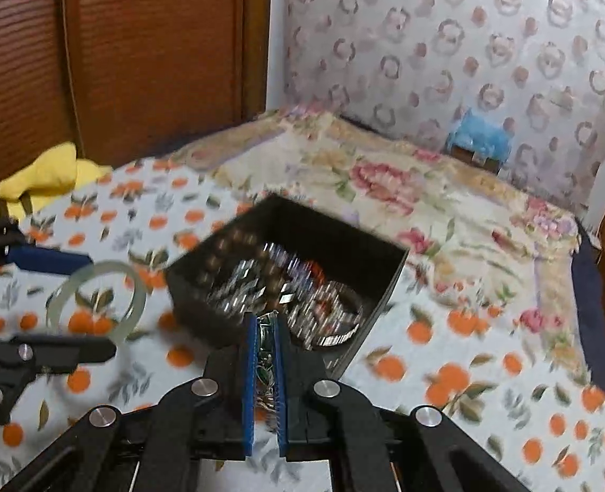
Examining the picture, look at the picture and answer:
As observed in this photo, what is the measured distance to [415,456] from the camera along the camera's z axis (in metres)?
0.059

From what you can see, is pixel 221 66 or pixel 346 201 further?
pixel 221 66

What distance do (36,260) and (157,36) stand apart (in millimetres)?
980

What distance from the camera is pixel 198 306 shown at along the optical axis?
194 millimetres

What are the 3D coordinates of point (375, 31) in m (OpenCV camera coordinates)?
(0.480, -1.285, 1.645)

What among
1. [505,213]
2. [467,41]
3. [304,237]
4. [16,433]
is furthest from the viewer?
[467,41]

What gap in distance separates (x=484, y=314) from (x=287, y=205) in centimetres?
53.2

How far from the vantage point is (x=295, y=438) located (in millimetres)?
65

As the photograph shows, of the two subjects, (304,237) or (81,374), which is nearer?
(81,374)

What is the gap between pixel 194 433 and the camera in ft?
0.202

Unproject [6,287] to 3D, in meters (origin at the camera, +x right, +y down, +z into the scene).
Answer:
(-0.297, 0.044, 0.229)

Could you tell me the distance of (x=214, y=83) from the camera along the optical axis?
112.7 centimetres

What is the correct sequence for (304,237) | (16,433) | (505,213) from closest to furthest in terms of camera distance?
(16,433) < (304,237) < (505,213)

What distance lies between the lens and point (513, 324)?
0.583 metres

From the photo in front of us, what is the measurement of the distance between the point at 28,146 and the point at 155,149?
0.426 m

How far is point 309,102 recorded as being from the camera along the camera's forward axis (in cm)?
214.7

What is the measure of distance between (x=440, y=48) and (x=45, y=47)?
188.1 cm

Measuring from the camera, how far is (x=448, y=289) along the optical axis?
61.8 cm

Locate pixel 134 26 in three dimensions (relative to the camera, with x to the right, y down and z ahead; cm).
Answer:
(-47.8, -65.8, 71.6)

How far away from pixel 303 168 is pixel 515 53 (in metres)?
1.475

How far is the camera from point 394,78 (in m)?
1.763

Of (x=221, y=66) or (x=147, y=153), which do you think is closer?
(x=147, y=153)

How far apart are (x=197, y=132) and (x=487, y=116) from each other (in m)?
1.600
